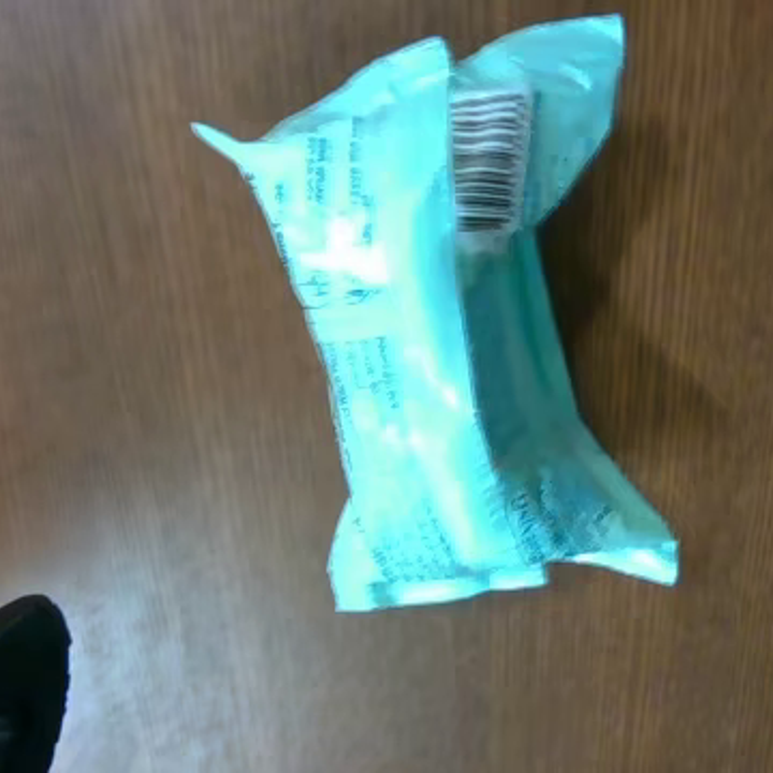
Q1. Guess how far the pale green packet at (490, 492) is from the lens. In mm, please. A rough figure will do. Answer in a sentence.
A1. The range from the camera to the pale green packet is 130 mm.

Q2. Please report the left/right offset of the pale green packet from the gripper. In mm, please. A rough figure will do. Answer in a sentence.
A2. The lateral move that lines the hand up with the pale green packet is 7 mm right.

